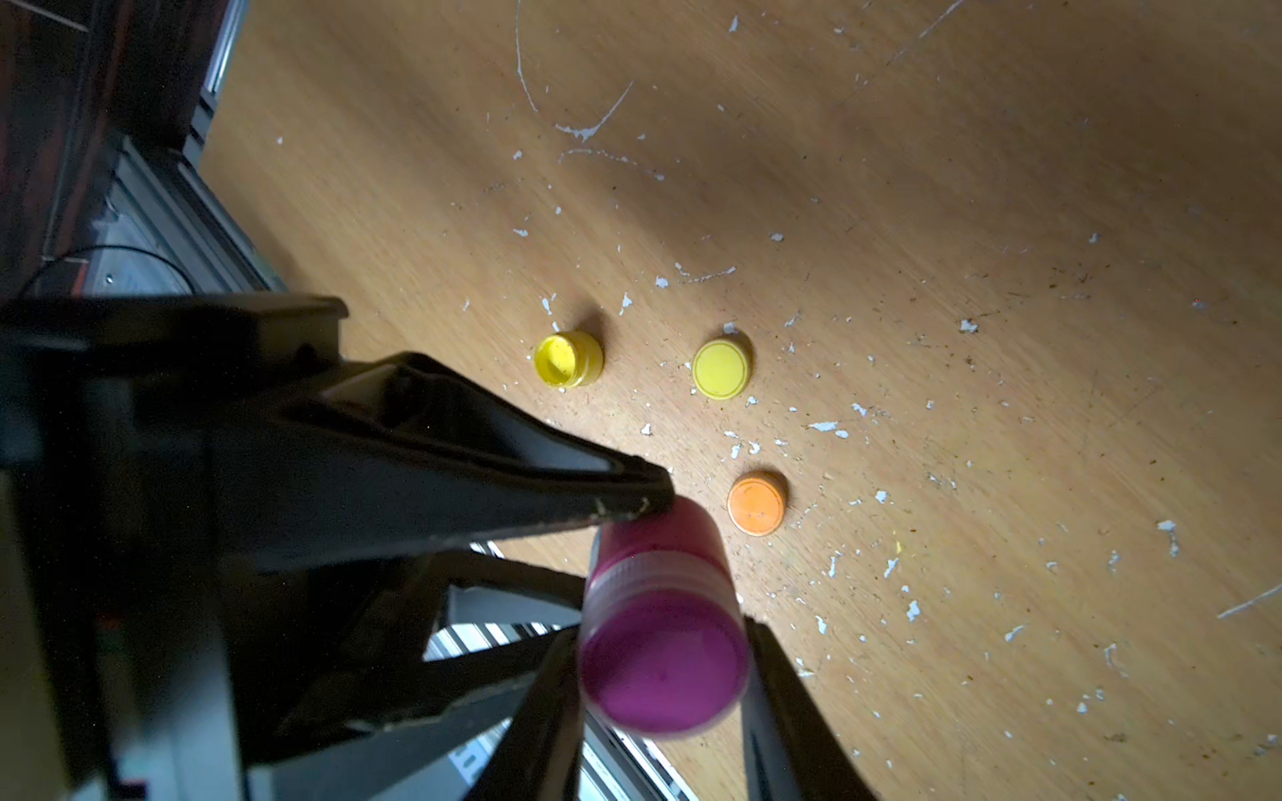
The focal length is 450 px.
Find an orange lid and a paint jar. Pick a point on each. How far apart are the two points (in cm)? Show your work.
Orange lid: pixel (758, 498), depth ≈ 25.5 cm
Paint jar: pixel (665, 657), depth ≈ 7.2 cm
Gap in the image plane ≈ 6.2 cm
Depth gap = 25.5 - 7.2 = 18.3 cm
Straight-line distance = √(gap in the image plane² + depth gap²) = √(6.2² + 18.3²) = 19.3 cm
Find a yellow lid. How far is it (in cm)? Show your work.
Position in the image: (718, 365)
Edge pixels: (715, 339), (728, 398)
Apparent size = √((728 - 715)² + (398 - 339)²) = 60 px
Real size ≈ 3.2 cm
Depth = focal length · real size / apparent size = 450 · 3.2 / 60 = 24.0 cm
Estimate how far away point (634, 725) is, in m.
0.077
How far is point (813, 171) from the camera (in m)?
0.233
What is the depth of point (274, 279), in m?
0.392
